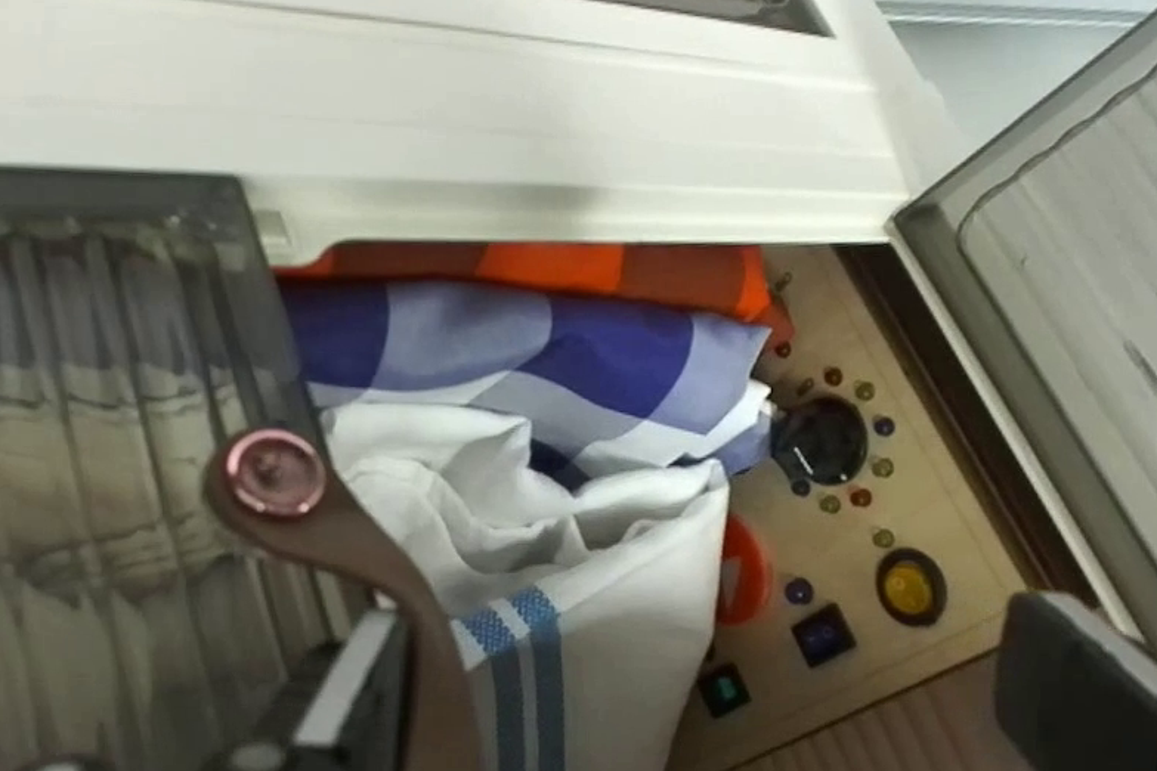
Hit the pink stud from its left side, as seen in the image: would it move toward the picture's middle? Yes
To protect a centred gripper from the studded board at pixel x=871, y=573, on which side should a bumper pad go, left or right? Right
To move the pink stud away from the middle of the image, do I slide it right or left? Left
